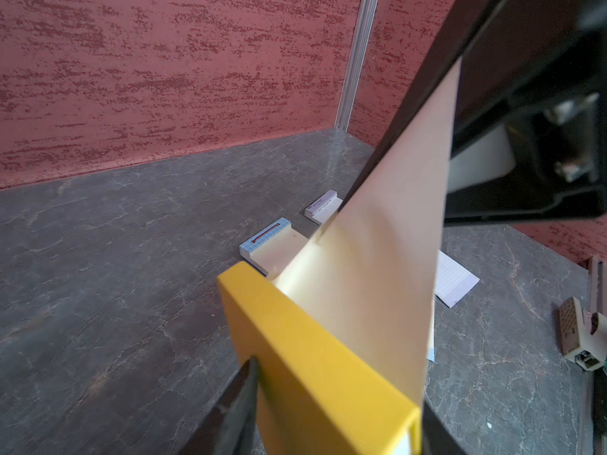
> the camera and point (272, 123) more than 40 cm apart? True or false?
True.
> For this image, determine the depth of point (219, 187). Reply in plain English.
Close to 49.1 cm.
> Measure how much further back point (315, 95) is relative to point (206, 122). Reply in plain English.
About 17.3 cm further away.
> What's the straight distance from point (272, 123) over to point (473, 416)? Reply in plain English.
68.4 cm or so.
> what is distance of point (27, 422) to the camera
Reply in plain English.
It's about 21.9 cm away.
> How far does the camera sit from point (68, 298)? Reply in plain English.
29.7 cm from the camera.
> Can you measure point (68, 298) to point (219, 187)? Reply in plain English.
The distance is about 26.0 cm.
